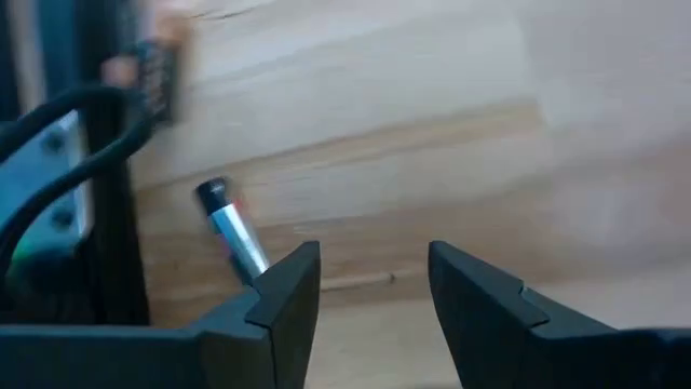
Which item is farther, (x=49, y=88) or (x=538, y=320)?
(x=49, y=88)

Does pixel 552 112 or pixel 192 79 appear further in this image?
pixel 192 79

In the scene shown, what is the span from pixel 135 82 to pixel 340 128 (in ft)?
0.29

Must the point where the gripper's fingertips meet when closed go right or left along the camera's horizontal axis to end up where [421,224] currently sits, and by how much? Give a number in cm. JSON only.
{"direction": "right", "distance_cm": 1.8}

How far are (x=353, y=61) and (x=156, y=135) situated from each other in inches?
3.71

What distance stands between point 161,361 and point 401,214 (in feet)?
0.36

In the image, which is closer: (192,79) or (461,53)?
(461,53)

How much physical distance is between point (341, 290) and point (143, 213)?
0.10m

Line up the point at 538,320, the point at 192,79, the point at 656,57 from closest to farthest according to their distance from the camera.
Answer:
1. the point at 538,320
2. the point at 656,57
3. the point at 192,79

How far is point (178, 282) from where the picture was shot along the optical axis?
154 millimetres

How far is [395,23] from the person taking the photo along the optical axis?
0.453ft

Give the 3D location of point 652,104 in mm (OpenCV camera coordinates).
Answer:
(106, -32, 120)

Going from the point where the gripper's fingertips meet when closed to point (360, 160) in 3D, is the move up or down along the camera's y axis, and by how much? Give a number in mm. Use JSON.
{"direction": "up", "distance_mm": 34}

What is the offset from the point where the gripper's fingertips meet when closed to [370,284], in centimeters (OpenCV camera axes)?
(-0.1, 1.5, 2.9)

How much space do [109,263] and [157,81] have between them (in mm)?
78

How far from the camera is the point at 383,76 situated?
138 mm

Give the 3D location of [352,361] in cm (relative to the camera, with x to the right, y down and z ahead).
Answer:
(0.2, 6.5, 13.9)

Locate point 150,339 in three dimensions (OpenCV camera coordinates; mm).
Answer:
(-19, 14, 34)

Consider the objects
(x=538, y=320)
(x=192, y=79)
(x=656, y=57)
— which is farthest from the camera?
(x=192, y=79)

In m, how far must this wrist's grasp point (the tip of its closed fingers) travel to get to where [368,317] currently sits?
0.04

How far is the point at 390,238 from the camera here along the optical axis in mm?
137

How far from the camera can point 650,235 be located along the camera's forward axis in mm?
120

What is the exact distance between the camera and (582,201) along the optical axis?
12.4 centimetres

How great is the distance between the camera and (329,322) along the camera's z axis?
14.1 cm

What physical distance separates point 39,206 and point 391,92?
14.1 centimetres

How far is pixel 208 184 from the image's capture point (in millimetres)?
149

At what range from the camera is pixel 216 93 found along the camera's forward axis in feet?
0.50
